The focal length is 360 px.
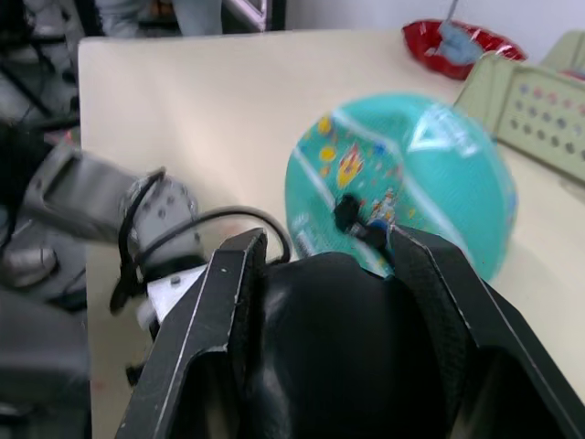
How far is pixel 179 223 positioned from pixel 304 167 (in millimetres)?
100

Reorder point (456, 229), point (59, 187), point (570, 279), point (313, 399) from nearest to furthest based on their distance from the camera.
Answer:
point (313, 399) → point (456, 229) → point (59, 187) → point (570, 279)

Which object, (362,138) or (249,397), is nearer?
(249,397)

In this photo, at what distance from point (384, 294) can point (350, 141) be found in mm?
182

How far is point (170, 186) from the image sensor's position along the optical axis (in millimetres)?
271

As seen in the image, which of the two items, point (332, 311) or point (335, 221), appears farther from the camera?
point (335, 221)

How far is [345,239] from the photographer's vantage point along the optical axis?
0.235m

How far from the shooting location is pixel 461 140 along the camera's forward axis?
209 millimetres

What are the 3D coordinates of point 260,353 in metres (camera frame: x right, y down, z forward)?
(-0.006, 0.027, 0.068)

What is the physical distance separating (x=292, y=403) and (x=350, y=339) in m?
0.017

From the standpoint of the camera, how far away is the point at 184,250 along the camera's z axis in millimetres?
252

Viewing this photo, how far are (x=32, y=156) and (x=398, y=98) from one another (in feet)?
0.846

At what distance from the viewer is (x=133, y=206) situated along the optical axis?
251mm

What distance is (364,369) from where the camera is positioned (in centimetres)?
6.7

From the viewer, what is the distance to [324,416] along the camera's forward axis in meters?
0.062

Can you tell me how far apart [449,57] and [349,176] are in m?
0.536

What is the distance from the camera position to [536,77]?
42.2 cm

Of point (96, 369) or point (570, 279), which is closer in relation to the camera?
point (96, 369)

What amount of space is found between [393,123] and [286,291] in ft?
0.584

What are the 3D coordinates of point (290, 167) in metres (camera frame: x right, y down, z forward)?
(-0.001, -0.038, 0.279)

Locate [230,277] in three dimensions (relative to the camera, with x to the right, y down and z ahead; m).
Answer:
(-0.012, 0.013, 0.073)

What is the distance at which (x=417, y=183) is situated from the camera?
198 mm

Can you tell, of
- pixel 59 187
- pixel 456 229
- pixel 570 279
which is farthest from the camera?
pixel 570 279
